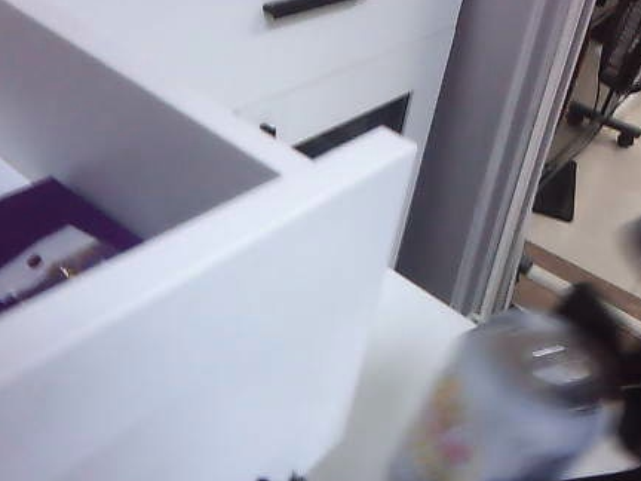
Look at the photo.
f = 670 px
- What's the distance to the spot at pixel x=183, y=118 from the camera position? [millimeters] Number only.
= 293
- From the camera, how far is the spot at pixel x=94, y=377? [millimeters] Number only.
= 174
- Compared with the spot at pixel x=367, y=11, is the spot at pixel x=442, y=126 farther from the camera?
= Yes.
- For this photo, is the spot at pixel x=566, y=129 or the spot at pixel x=193, y=392 closer to the camera?
= spot at pixel x=193, y=392
- The spot at pixel x=129, y=57 — depth? [millimeters] Number only.
= 322
- Tell me how far it is between the spot at pixel x=183, y=118 and the spot at pixel x=129, y=57. [millimeters] Number only.
= 54
